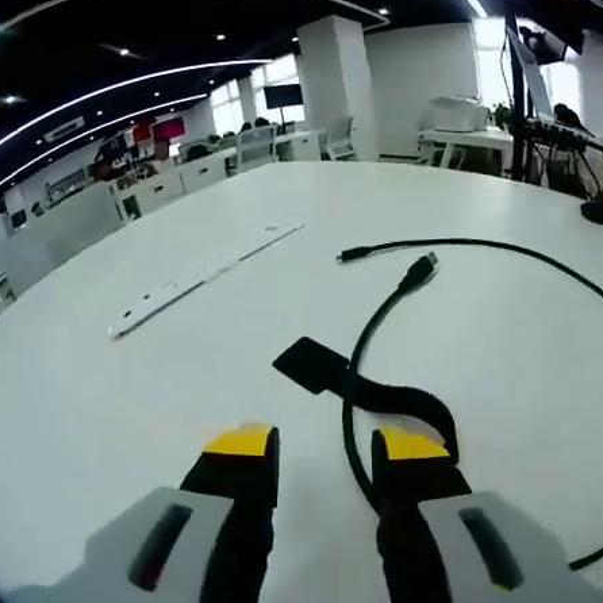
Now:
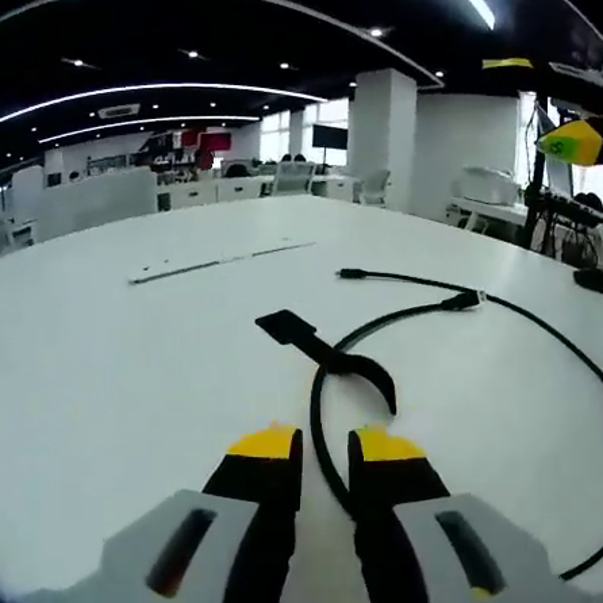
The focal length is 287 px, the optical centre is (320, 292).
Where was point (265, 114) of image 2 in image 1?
[212, 88]
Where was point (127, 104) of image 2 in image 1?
[71, 120]
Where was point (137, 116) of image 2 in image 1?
[84, 128]
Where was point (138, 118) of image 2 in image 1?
[85, 129]
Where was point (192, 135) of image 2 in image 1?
[143, 129]
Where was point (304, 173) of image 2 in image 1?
[266, 138]
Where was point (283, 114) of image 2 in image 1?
[230, 84]
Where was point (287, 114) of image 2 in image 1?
[234, 83]
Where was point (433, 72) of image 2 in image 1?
[376, 10]
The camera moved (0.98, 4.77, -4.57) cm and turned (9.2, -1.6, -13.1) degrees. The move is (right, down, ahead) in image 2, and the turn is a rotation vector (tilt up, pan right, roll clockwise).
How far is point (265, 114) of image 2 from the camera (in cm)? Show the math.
In image 1: (212, 88)
Lens distortion: too large to triangulate
Depth ≈ 531.4 cm
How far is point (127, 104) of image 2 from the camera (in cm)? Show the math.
In image 1: (71, 120)
Lens distortion: too large to triangulate
Depth ≈ 365.8 cm
